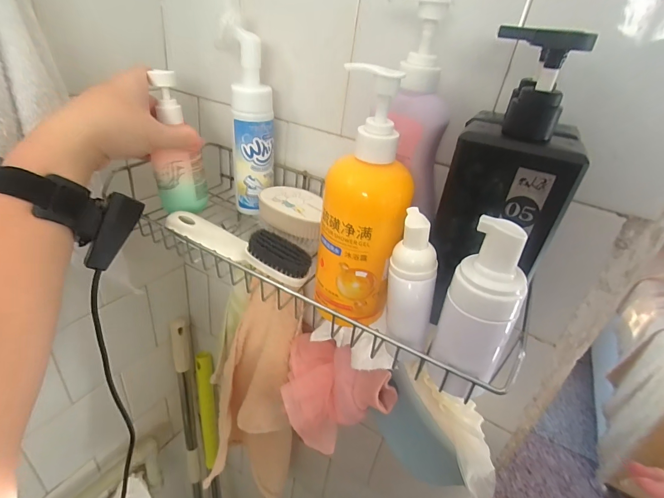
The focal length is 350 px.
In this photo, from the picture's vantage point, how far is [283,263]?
0.346m

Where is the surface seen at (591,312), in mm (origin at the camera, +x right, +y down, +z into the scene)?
(253, 62, 345)

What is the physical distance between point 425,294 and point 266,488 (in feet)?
2.158

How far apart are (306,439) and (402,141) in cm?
37.2

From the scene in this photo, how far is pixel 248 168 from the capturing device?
41.6 centimetres

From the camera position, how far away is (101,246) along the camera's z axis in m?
0.304

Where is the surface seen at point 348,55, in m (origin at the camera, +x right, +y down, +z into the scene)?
(0.017, -0.201, 0.367)

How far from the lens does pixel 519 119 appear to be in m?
0.230

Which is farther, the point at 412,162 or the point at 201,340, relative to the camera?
the point at 201,340

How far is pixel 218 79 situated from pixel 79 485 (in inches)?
29.20

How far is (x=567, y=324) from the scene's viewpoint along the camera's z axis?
0.361m

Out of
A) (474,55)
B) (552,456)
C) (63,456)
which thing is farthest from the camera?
(552,456)

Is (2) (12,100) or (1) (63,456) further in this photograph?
(1) (63,456)

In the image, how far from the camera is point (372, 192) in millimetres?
256

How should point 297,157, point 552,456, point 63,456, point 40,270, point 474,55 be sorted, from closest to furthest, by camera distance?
1. point 40,270
2. point 474,55
3. point 297,157
4. point 63,456
5. point 552,456

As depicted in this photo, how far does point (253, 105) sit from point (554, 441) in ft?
8.109

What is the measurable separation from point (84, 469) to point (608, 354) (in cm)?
277.7

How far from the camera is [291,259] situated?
0.347 m

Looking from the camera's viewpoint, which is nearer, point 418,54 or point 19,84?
point 418,54

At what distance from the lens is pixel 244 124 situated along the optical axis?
0.390 m

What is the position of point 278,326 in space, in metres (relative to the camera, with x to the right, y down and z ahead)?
(-0.075, 0.109, 0.498)

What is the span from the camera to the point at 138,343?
0.653 metres

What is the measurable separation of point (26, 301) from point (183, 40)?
1.265 feet
